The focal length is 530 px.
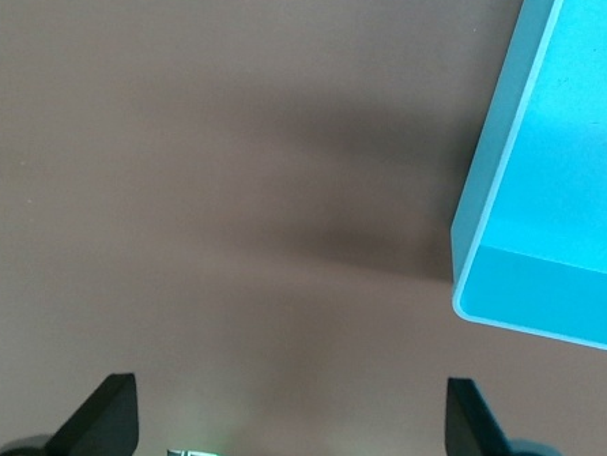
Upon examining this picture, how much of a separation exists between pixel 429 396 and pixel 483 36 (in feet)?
1.035

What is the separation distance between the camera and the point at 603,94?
1.171 ft

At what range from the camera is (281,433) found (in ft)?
1.721

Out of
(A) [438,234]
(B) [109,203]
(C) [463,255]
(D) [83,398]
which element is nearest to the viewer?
(C) [463,255]

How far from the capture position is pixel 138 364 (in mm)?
512

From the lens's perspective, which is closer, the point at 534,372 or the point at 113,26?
the point at 113,26

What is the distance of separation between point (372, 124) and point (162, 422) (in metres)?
0.364

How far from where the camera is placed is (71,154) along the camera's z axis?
0.431 metres

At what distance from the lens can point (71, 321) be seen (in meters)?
0.501

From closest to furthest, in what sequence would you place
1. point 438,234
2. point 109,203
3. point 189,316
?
point 438,234
point 109,203
point 189,316

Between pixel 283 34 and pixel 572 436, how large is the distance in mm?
436

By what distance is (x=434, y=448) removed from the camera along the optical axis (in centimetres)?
50.7

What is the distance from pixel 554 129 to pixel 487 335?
18.2 centimetres

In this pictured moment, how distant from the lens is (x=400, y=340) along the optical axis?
46.2cm

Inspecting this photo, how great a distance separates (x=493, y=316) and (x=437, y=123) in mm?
143

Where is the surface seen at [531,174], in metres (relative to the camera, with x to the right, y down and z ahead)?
(0.173, -0.040, 0.388)

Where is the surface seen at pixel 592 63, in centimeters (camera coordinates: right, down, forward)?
(20.2, -11.5, 35.0)

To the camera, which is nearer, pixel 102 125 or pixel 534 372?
pixel 102 125

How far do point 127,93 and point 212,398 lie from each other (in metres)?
0.293

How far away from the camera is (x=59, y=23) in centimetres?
38.9

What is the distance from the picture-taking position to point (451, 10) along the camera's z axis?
1.139ft

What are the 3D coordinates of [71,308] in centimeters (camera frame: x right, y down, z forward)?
(-21.1, 7.3, 49.5)

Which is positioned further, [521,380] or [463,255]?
[521,380]
